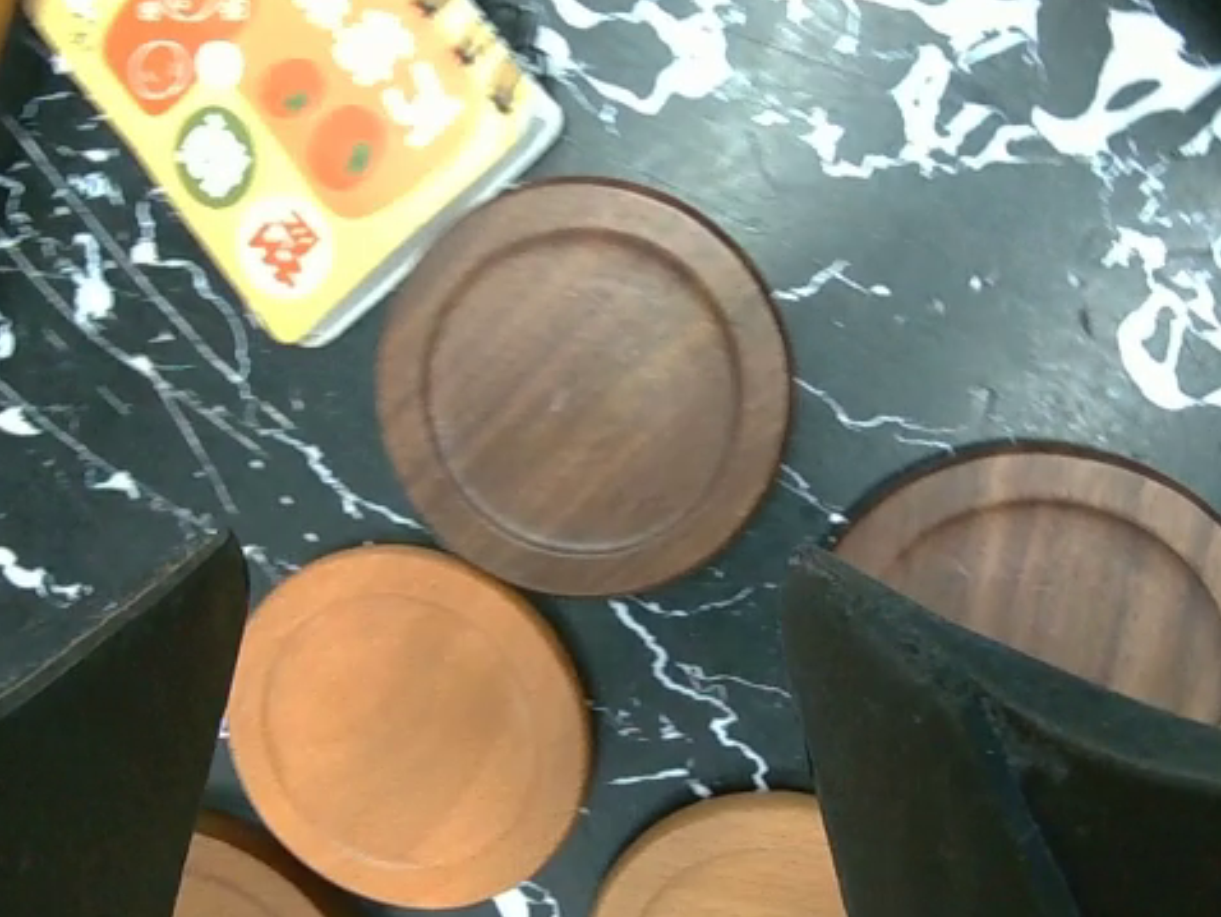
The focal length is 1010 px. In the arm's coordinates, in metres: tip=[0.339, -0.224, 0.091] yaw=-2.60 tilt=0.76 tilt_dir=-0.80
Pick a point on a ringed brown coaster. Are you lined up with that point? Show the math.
Ringed brown coaster: pixel (583, 374)
Going straight down, the gripper lands at: (580, 485)
Error right in the picture ≈ 0.000 m
Error up in the picture ≈ 0.023 m
Picture right, in the arm's axes = (cos(yaw), sin(yaw)) = (cos(-2.60), sin(-2.60)) = (-0.857, -0.516)
Picture up, in the arm's axes = (-sin(yaw), cos(yaw)) = (0.516, -0.857)
Move = error right × picture right + error up × picture up = 0.000 × (-0.857, -0.516) + 0.023 × (0.516, -0.857) = (0.012, -0.020) m
Target = tip + move = (0.339, -0.224) + (0.012, -0.020) = (0.351, -0.244) m
Length of the move = √(0.012² + (-0.020)²) = 0.023 m
Lined up (within 0.02 m)? 0.023 ≥ 0.02, so no
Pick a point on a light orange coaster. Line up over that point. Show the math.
Light orange coaster: pixel (409, 711)
Going straight down, the gripper lands at: (580, 485)
Error right in the picture ≈ -0.041 m
Error up in the picture ≈ -0.056 m
Picture right, in the arm's axes = (cos(yaw), sin(yaw)) = (cos(-2.60), sin(-2.60)) = (-0.857, -0.516)
Picture up, in the arm's axes = (-sin(yaw), cos(yaw)) = (0.516, -0.857)
Move = error right × picture right + error up × picture up = -0.041 × (-0.857, -0.516) + (-0.056) × (0.516, -0.857) = (0.006, 0.069) m
Target = tip + move = (0.339, -0.224) + (0.006, 0.069) = (0.345, -0.155) m
Length of the move = √(0.006² + 0.069²) = 0.069 m
Lined up to begin with (within 0.02 m)? 0.069 ≥ 0.02, so no
